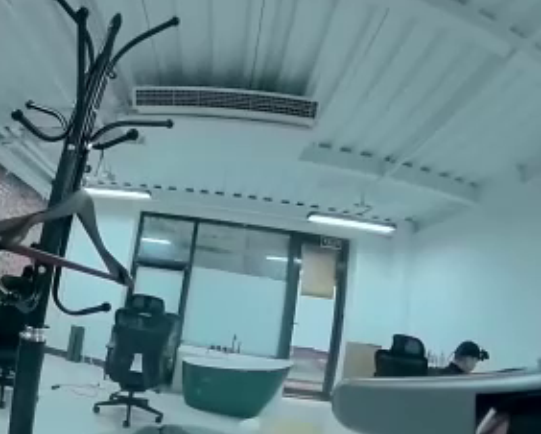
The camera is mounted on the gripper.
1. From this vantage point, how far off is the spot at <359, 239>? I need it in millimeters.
Approximately 7437 millimeters.
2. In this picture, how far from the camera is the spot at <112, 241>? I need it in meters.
Approximately 6.395 meters.
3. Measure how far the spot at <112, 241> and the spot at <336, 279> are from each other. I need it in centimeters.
Approximately 564.6 centimeters.
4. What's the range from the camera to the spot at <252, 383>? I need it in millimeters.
Approximately 4335 millimeters.
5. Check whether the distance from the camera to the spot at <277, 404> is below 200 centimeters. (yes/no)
No.
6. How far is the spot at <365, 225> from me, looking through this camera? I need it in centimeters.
Approximately 616.2 centimeters.
